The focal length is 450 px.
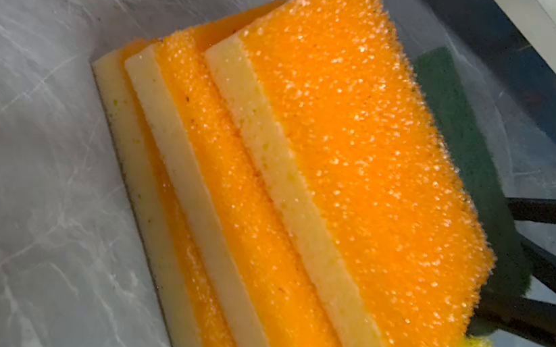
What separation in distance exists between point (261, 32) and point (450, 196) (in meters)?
0.095

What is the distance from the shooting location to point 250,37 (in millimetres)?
125

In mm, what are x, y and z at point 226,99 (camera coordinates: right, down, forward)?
(-16, -21, 137)

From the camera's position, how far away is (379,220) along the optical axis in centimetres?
15.4

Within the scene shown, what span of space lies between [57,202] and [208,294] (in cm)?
5.7

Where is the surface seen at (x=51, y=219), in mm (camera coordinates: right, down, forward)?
(-71, 15, 133)

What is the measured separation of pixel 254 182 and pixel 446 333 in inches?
2.90

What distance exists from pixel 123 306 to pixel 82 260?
0.86 inches

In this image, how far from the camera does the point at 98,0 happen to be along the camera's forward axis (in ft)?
0.515

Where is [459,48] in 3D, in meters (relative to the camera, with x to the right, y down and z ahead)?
(0.130, -0.092, 0.410)

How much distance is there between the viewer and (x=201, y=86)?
0.436 feet

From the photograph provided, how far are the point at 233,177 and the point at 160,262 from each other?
0.043 meters

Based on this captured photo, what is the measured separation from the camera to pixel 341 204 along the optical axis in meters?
0.145

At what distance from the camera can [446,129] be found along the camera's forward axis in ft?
0.760

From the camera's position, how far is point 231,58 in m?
0.128

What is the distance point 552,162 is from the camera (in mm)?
522

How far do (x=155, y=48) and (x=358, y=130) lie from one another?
0.216ft

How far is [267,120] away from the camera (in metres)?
0.134
